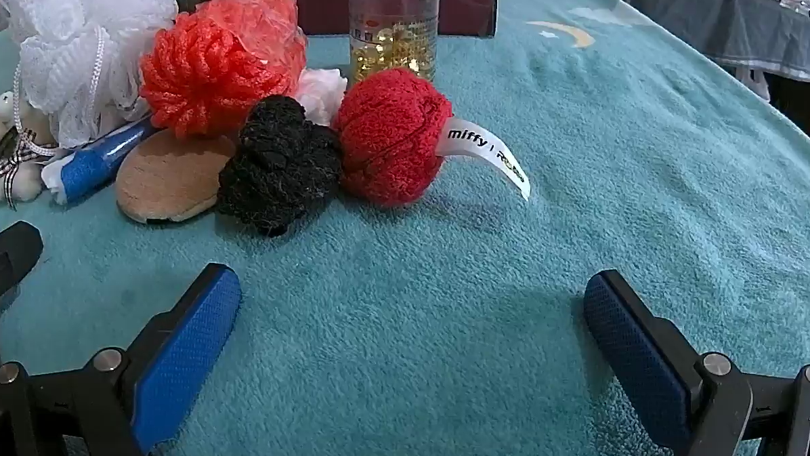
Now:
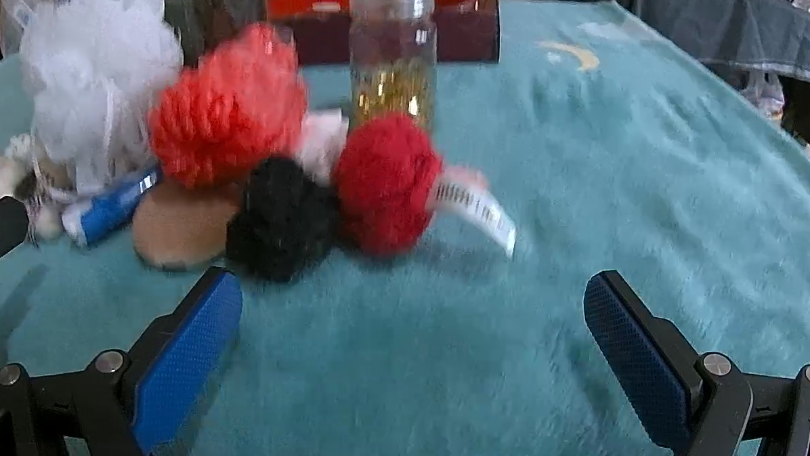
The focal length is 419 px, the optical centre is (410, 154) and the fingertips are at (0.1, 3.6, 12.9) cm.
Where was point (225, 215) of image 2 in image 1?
[218, 165]
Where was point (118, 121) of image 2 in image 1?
[107, 73]
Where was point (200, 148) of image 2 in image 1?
[195, 90]
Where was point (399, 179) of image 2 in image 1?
[406, 123]
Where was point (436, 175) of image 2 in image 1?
[447, 119]
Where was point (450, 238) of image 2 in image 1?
[457, 192]
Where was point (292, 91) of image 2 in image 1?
[292, 43]
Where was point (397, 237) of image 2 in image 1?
[405, 185]
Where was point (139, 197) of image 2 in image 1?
[126, 152]
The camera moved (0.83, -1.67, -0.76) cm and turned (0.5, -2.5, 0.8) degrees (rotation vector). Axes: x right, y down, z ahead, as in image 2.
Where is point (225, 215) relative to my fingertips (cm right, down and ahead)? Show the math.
Same point in image 1: (218, 165)
Lens distortion: too large to triangulate
Estimated depth ≈ 15.2 cm
Right of the camera ≈ -7.3 cm
Down from the camera ≈ 2.4 cm
From the fingertips = (right, down, depth) - fingertips = (-7.3, 2.4, 15.2) - (0.1, 3.6, 12.9) = (-7.4, -1.2, 2.3) cm
Would the fingertips close on that exact spot? no
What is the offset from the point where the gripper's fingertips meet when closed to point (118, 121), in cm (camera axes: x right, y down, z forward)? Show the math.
Same point in image 1: (107, 73)
Lens distortion: too large to triangulate
Estimated depth ≈ 14.4 cm
Right of the camera ≈ -12.2 cm
Down from the camera ≈ -1.4 cm
From the fingertips = (right, down, depth) - fingertips = (-12.2, -1.4, 14.4) - (0.1, 3.6, 12.9) = (-12.3, -5.0, 1.5) cm
Would the fingertips close on that exact spot? no
